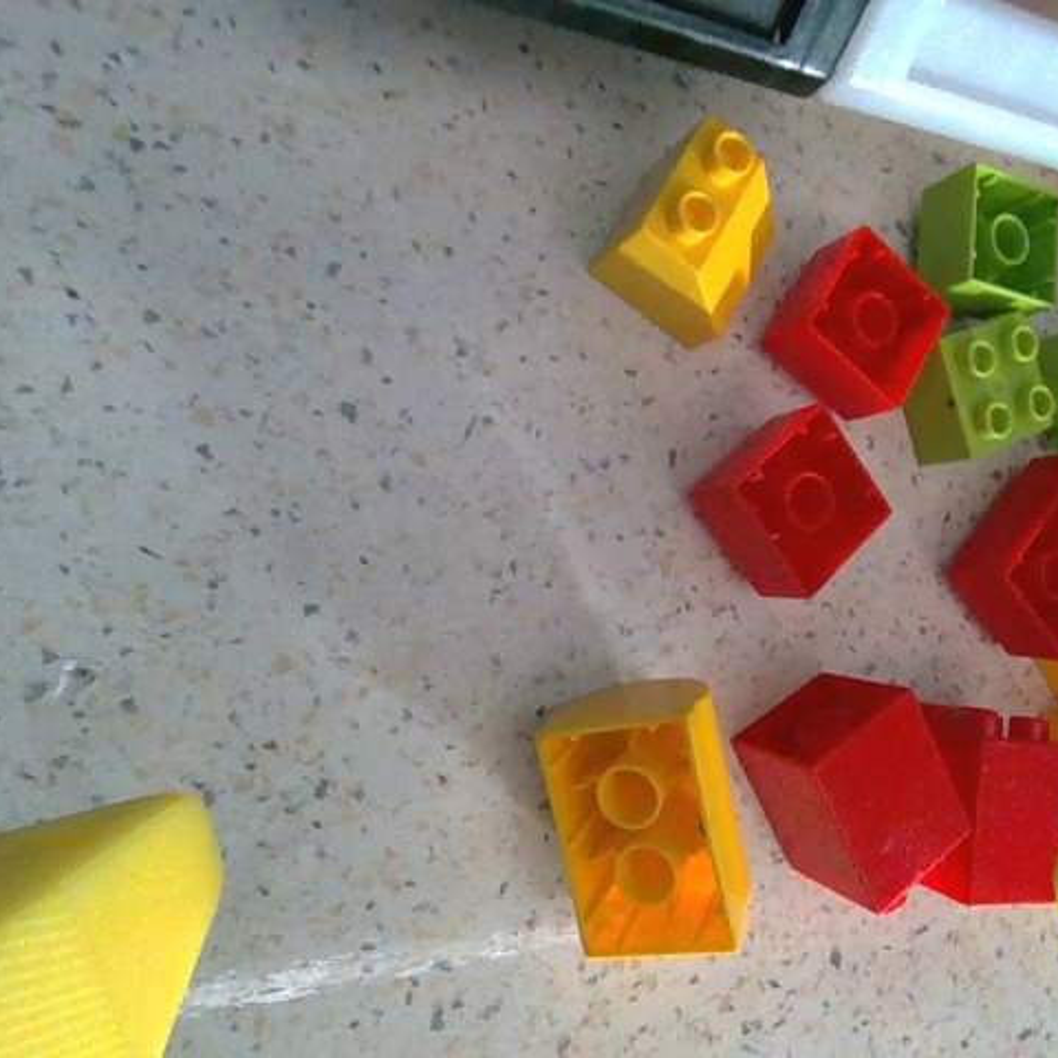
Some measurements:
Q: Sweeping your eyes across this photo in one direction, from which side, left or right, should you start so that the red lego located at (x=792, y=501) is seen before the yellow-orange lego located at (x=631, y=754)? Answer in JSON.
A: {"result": "right"}
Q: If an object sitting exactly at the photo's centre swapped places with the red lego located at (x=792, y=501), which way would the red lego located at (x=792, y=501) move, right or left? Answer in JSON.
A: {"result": "left"}
